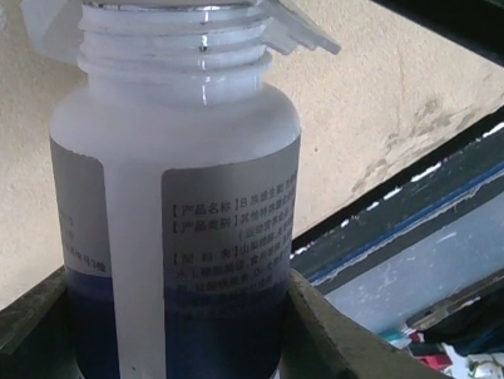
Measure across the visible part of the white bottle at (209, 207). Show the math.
Physical span ≈ 4.5 cm
Edge pixels: (58, 207), (292, 207)
Span in pixels = 292 - 58 = 234 px
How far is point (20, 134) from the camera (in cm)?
16.9
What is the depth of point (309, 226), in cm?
32.8
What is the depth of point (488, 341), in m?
0.987
